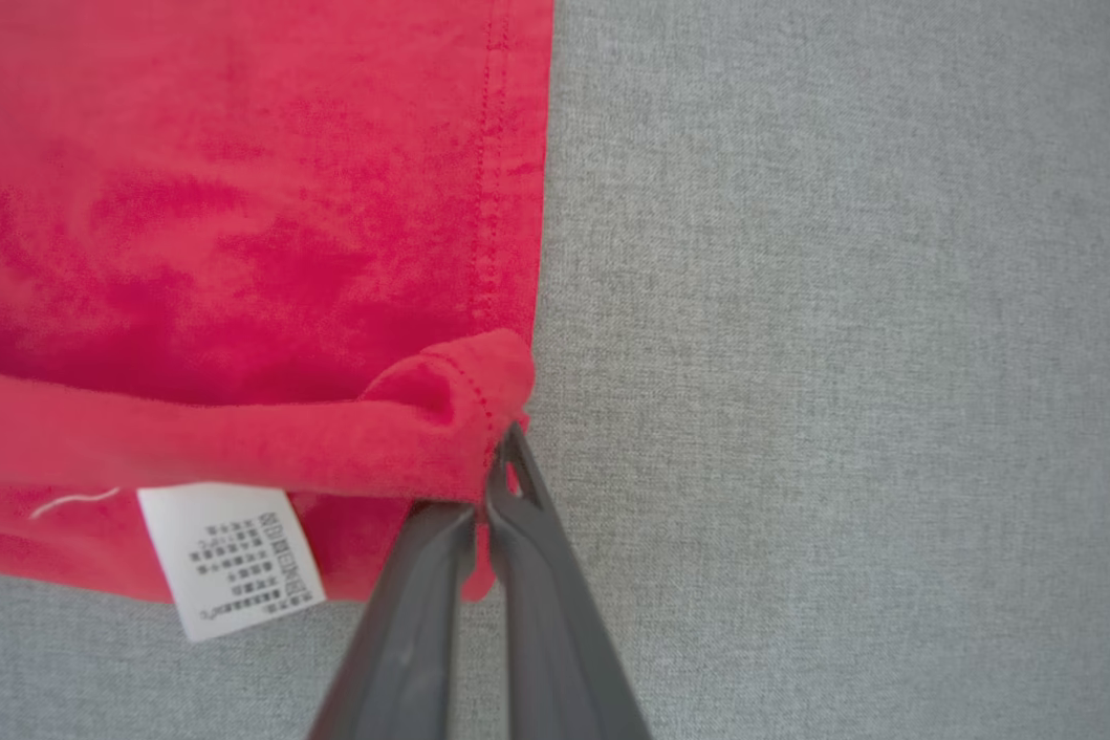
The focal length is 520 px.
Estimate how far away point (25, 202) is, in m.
0.123
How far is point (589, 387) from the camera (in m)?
0.137
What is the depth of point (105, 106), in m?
0.123
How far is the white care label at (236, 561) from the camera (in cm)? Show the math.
True size ≈ 2.7 cm
Edges: (210, 486), (258, 624)
Apparent size = sqrt((258 - 210)^2 + (624 - 486)^2) = 146 px
Distance = focal length * true size / apparent size = 520 * 2.7 / 146 = 9.6 cm
